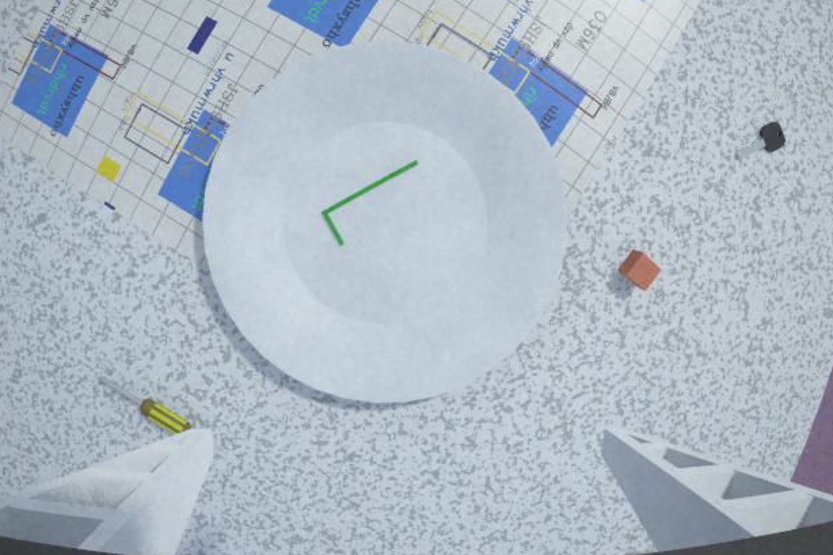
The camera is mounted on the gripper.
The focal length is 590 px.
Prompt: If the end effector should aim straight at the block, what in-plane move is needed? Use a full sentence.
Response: Before approaching the block, the arm must first move 18.4 centimeters right and 0.3 centimeters up.

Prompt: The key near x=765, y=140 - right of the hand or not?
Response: Yep

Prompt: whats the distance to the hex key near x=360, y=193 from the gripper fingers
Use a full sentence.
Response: The hex key near x=360, y=193 is located 30.0 centimeters from the end effector's fingertips.

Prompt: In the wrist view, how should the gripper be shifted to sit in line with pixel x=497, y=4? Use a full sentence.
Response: Getting the TCP in line with pixel x=497, y=4 takes 8.2 centimeters right and 18.8 centimeters up.

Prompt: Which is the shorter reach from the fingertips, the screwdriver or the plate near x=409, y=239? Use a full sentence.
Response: Of the screwdriver and the plate, the one with less distance to the fingertips is the plate.

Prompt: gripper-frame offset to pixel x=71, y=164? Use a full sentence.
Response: Measured from the fingertips in the gripper frame, pixel x=71, y=164 lies 24.0 centimeters left, 8.1 centimeters up and 31.3 centimeters forward.

